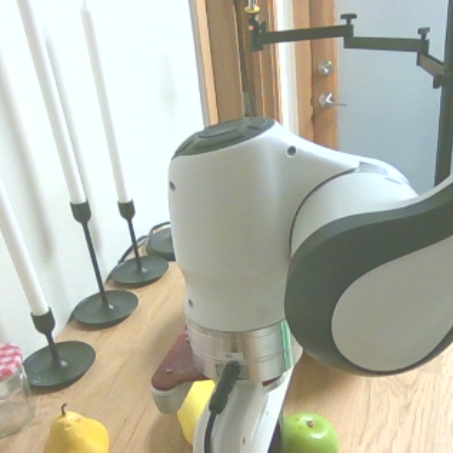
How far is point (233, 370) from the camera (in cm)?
40.6
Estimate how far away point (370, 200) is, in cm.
32.2
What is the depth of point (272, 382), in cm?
43.6
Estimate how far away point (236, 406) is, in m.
0.396
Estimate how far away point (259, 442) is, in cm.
42.7
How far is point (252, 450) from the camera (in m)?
0.408
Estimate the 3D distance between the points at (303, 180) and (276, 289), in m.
0.077
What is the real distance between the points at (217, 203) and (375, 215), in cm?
10.4
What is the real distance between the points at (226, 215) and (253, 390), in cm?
13.5
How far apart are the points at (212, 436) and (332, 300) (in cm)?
13.6
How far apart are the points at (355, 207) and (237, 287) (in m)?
0.104
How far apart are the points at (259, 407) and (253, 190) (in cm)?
17.3
